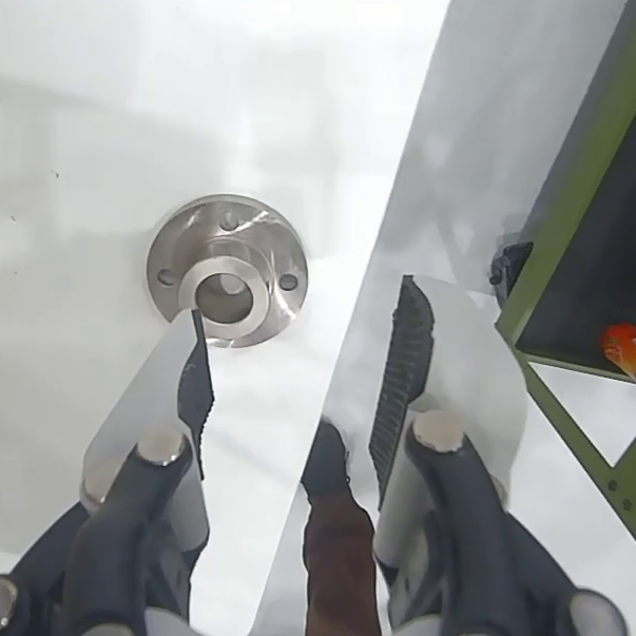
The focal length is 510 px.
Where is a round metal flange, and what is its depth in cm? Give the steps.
Position in the image: (227, 258)
Edges: (157, 232), (301, 305)
Size in pixels = √((301 - 157)² + (305 - 232)²) = 161 px
Real size ≈ 5.3 cm
Depth = focal length · real size / size in pixels = 510 · 5.3 / 161 = 16.8 cm
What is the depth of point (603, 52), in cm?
68.5
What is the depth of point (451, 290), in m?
0.114
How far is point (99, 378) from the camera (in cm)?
20.2
